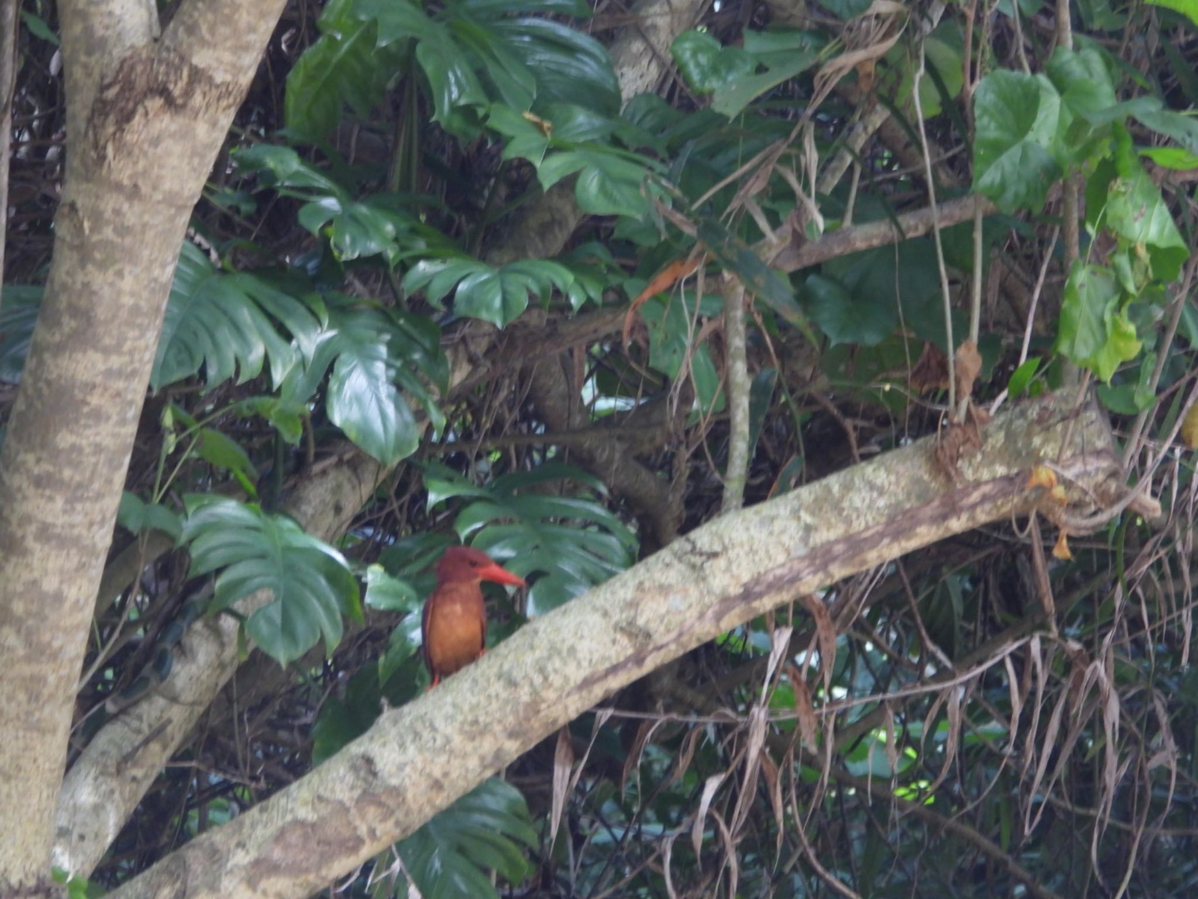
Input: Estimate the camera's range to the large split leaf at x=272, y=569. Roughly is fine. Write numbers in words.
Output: Two hundred forty-two centimetres
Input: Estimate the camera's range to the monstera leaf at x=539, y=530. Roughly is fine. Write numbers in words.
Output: Two hundred seventy-six centimetres
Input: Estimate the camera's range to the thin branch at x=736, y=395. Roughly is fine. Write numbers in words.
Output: Two hundred thirty-five centimetres
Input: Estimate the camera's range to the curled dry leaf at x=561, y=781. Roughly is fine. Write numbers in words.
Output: Two hundred thirty-seven centimetres
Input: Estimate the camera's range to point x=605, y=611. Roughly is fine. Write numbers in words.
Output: Two hundred fourteen centimetres
